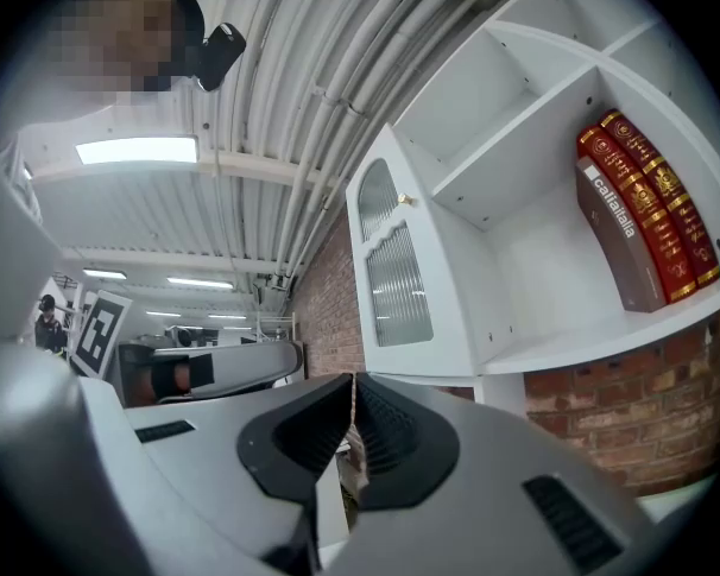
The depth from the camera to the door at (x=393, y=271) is 0.39 m.
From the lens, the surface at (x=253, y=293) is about 3.32 m away.
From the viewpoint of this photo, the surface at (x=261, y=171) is 1.23 m away.
